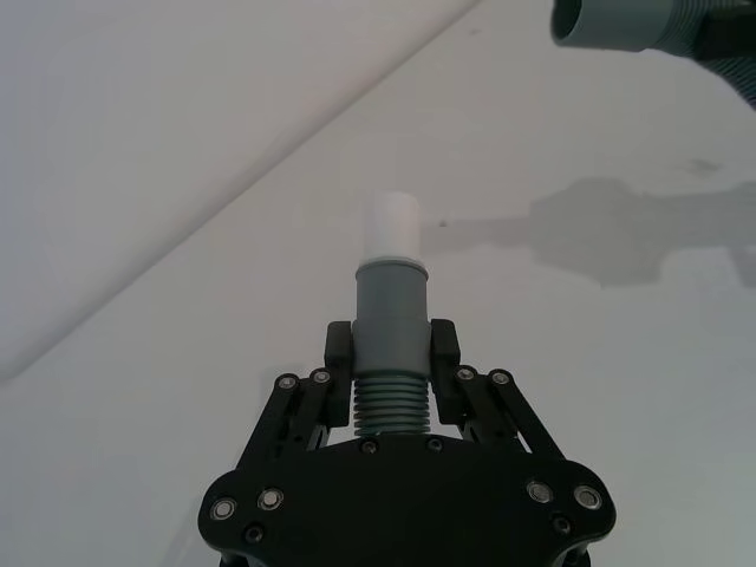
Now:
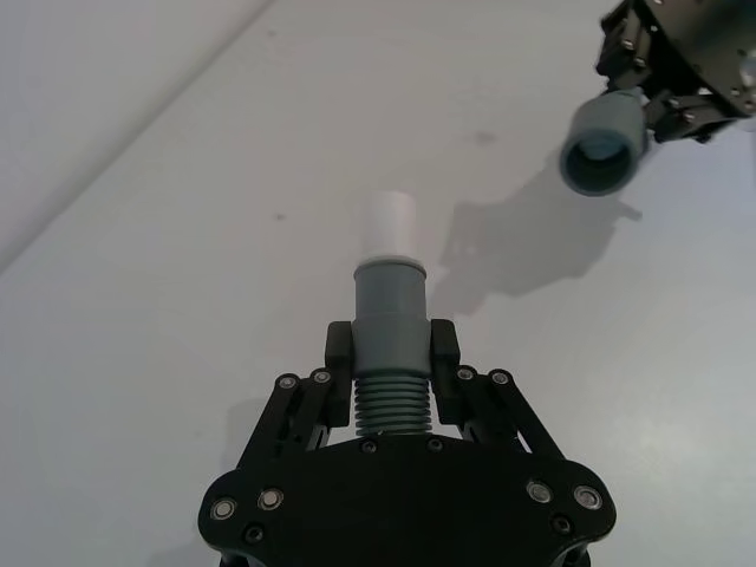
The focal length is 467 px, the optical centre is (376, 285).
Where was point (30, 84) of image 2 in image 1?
[247, 82]
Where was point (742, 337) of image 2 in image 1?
out of view
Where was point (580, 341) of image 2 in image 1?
out of view
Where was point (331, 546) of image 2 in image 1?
on the gripper
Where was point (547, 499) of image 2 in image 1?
on the gripper
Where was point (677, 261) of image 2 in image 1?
out of view
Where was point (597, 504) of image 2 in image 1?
on the gripper
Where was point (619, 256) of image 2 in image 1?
out of view
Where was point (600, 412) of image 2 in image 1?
out of view
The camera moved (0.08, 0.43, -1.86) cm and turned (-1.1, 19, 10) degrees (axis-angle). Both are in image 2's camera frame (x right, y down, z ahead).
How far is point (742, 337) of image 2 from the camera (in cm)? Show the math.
In image 1: out of view, so can't triangulate
Estimated depth: about 30.2 cm
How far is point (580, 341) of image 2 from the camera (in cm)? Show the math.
In image 1: out of view, so can't triangulate
Estimated depth: about 29.6 cm
